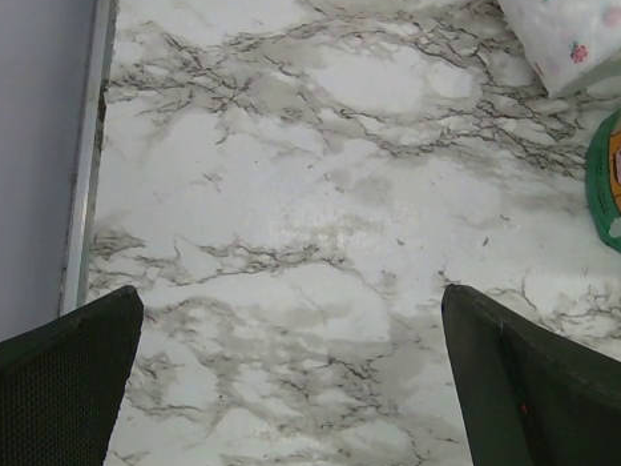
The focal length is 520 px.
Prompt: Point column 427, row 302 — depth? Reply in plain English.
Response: The z-distance from the camera to point column 427, row 302 is 0.340 m.

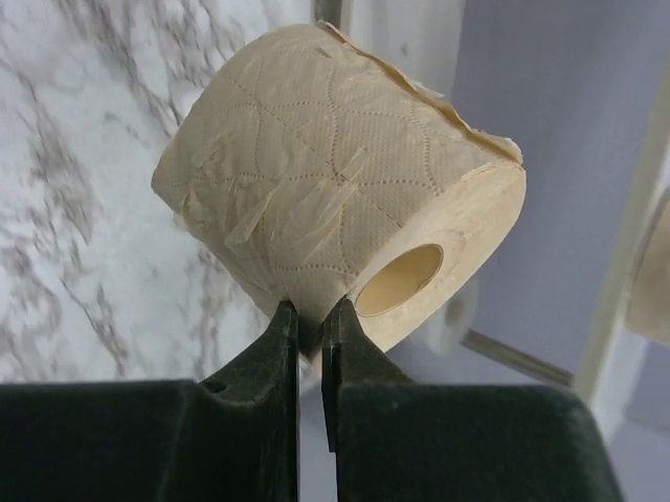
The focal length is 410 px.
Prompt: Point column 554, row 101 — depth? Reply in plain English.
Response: The z-distance from the camera to point column 554, row 101 is 0.533 m.

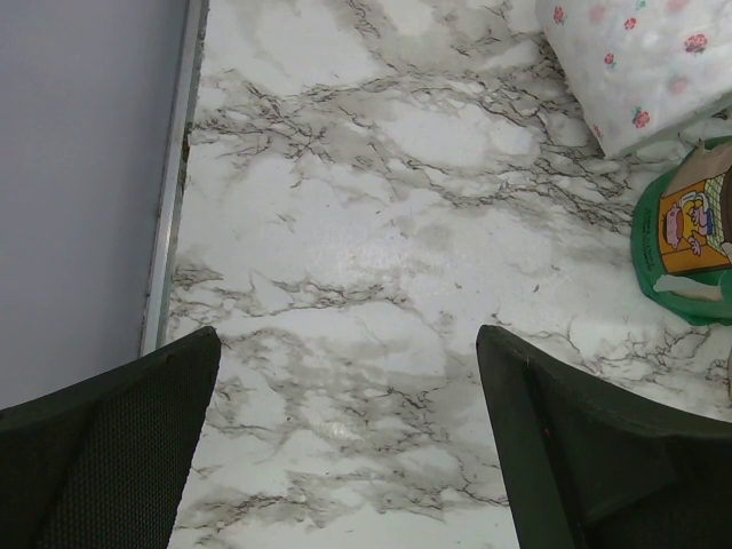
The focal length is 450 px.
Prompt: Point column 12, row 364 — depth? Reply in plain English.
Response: The z-distance from the camera to point column 12, row 364 is 0.260 m.

